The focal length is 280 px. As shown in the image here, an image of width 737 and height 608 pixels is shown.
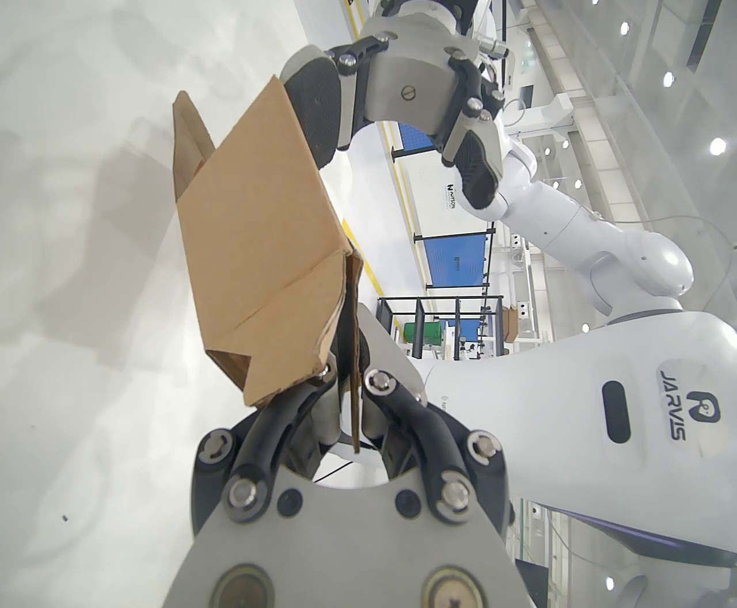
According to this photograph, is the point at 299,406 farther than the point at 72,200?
No

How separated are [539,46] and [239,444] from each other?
7337 mm

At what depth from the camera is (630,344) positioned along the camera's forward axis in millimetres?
317

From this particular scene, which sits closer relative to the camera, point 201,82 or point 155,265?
point 155,265

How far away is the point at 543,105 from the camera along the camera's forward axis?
4.587m

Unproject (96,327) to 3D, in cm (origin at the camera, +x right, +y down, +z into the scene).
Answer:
(-17.0, 1.2, 17.5)

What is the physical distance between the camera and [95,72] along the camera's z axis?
0.164m

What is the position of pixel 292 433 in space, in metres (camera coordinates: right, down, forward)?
(-0.016, 0.034, 0.075)

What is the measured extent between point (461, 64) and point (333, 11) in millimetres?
2723

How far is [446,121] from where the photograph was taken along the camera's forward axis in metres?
0.157

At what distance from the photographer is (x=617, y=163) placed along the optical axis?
388.8 cm

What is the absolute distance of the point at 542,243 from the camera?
473 millimetres

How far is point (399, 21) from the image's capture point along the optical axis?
154mm

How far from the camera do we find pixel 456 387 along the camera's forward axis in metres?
0.466

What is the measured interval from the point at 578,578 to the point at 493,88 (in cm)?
579.4

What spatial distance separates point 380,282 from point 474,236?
1.841 metres

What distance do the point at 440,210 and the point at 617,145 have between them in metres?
3.148

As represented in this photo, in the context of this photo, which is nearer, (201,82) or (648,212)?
(201,82)

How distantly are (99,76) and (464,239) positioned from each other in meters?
4.030

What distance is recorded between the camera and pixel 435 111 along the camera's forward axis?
0.159 meters

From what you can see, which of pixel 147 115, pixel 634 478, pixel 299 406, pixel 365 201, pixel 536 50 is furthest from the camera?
pixel 536 50

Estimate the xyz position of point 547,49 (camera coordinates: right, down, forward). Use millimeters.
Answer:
(3455, -4570, 4430)

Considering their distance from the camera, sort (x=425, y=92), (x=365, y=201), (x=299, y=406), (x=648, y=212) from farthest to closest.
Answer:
(x=648, y=212) > (x=365, y=201) > (x=425, y=92) > (x=299, y=406)
